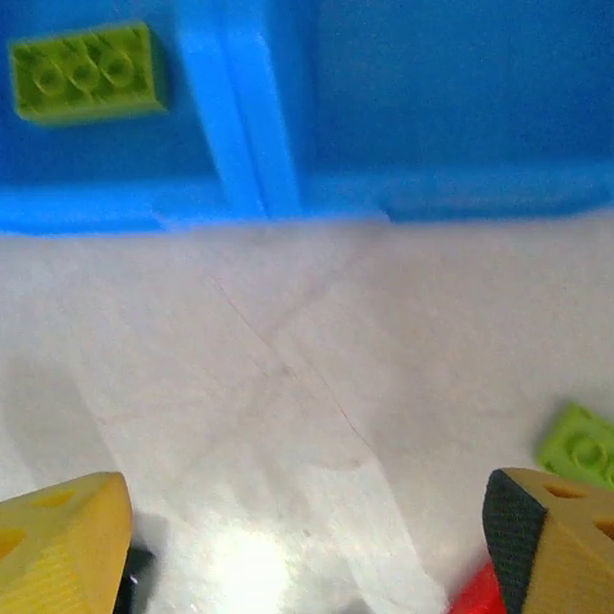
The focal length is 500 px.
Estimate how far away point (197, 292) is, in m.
0.240
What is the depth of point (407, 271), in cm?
22.7
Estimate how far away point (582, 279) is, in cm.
21.7
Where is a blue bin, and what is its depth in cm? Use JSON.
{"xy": [434, 192], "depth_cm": 17.0}
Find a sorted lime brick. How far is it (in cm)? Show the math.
Pixel: (90, 72)
Endpoints: (13, 86), (162, 65)
Apparent size = √((162 − 13)² + (86 − 65)²) = 150 px
Real size ≈ 6.6 cm
Depth = focal length × real size ÷ apparent size = 500 × 6.6 ÷ 150 = 22.0 cm
